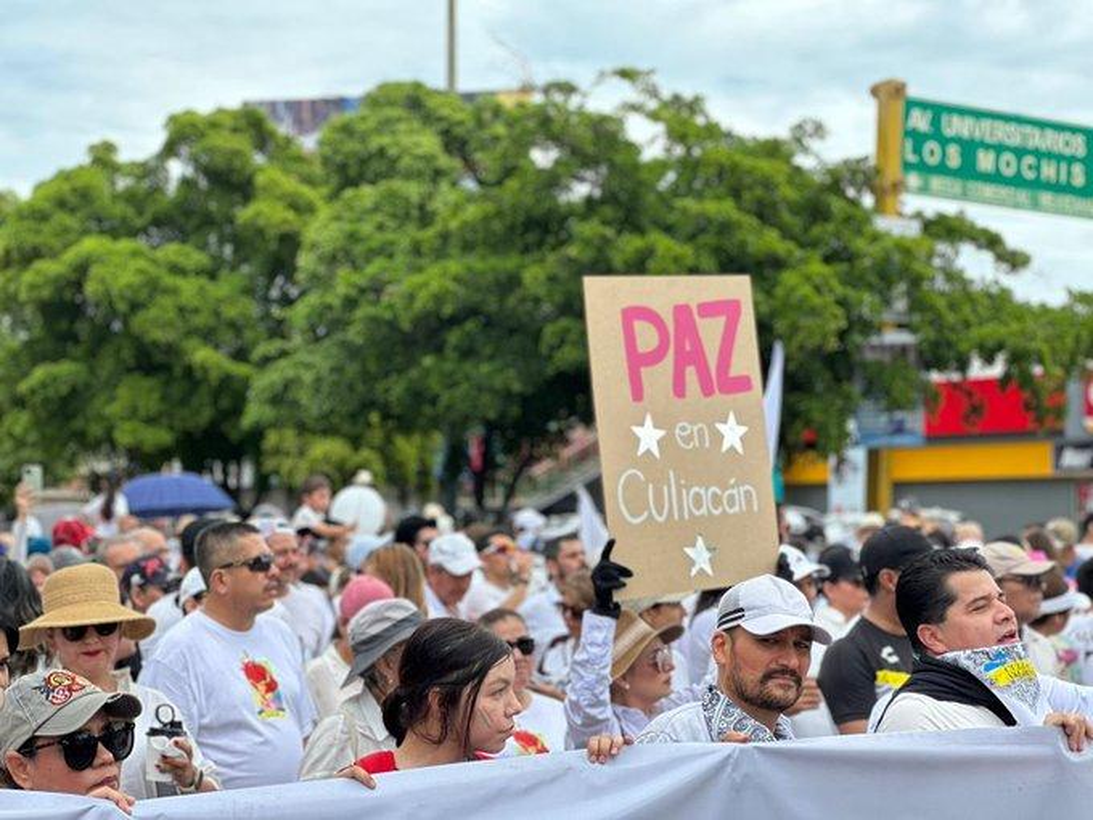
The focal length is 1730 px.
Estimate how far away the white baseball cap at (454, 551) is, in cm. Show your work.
Edges: (427, 560), (480, 560)
True size ≈ 28.6 cm
Apparent size = 480 - 427 = 53 px
Depth = focal length · true size / apparent size = 1730 · 28.6 / 53 = 933.5 cm
